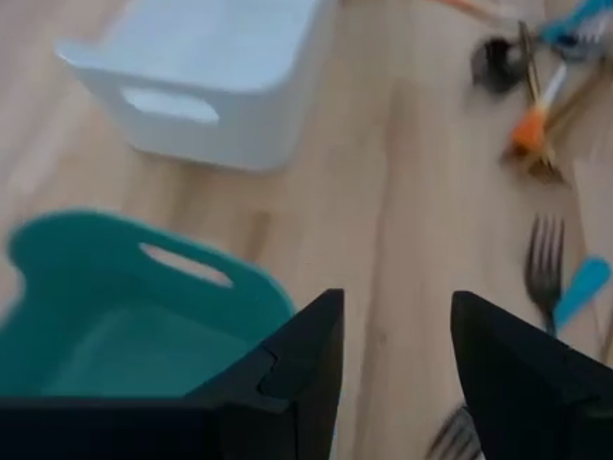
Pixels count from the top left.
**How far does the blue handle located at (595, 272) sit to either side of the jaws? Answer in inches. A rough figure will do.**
right by 5

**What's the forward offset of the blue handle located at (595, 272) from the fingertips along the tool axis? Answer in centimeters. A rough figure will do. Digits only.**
17

